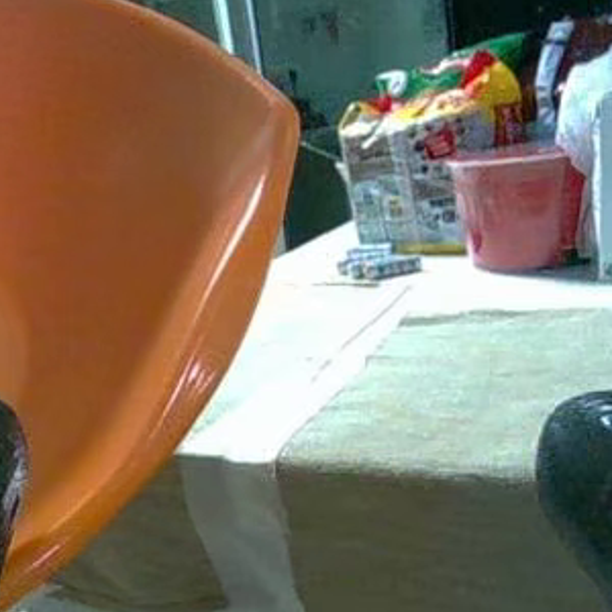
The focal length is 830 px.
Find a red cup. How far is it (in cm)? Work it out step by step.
Location: (517, 190)
Opposite edges: (462, 217), (579, 198)
Span in pixels = sqrt((579 - 462)**2 + (217 - 198)**2) = 119 px
Physical span ~ 8.4 cm
Depth = focal length * physical span / span in pixels = 830 * 8.4 / 119 = 58.6 cm
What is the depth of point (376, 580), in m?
0.334
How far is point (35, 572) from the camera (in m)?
0.114
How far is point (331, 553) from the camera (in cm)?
33.9
